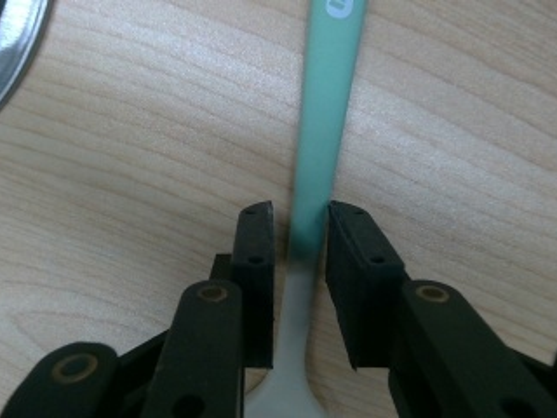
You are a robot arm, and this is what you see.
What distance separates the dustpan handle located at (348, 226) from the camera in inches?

no dustpan handle visible

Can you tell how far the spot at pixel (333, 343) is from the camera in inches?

~4.4 inches

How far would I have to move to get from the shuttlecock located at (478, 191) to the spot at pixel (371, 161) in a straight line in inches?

shuttlecock not visible

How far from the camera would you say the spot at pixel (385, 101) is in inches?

~4.2 inches

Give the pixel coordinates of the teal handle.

(324, 105)

